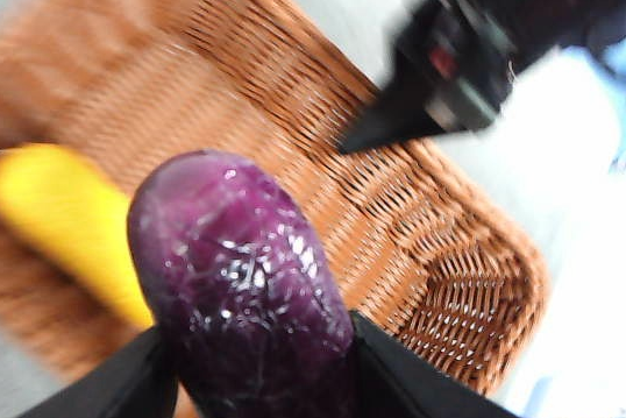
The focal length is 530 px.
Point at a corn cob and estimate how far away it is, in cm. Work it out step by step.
Pixel: (70, 215)
Edges: (55, 262), (117, 185)
Apparent span = sqrt((117 - 55)^2 + (262 - 185)^2) = 99 px
Physical span: about 5.3 cm
Depth = focal length * physical span / apparent span = 530 * 5.3 / 99 = 28.4 cm
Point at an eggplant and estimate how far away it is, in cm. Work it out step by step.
Pixel: (244, 327)
Edges: (177, 370), (341, 301)
Apparent span = sqrt((341 - 177)^2 + (370 - 301)^2) = 178 px
Physical span: about 3.6 cm
Depth = focal length * physical span / apparent span = 530 * 3.6 / 178 = 10.7 cm
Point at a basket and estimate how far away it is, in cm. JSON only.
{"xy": [233, 117], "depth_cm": 34.5}
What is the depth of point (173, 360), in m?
0.110
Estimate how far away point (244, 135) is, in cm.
34.4
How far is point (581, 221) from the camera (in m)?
0.551
